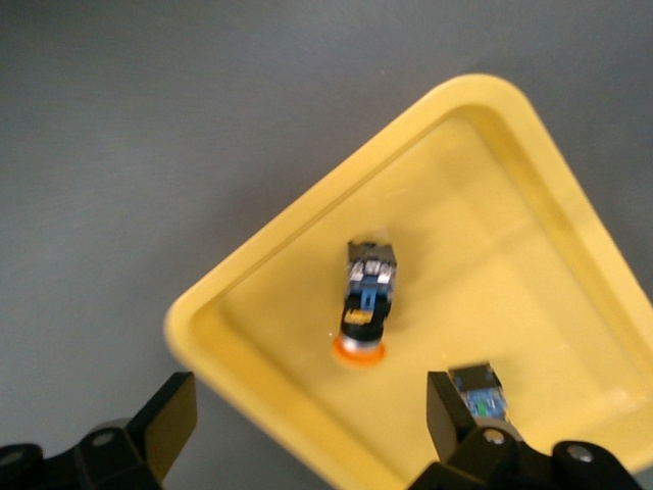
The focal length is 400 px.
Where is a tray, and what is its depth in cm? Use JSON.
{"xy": [490, 204], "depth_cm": 25.5}
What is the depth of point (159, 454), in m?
0.122
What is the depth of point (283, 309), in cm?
28.9
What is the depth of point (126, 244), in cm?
27.4
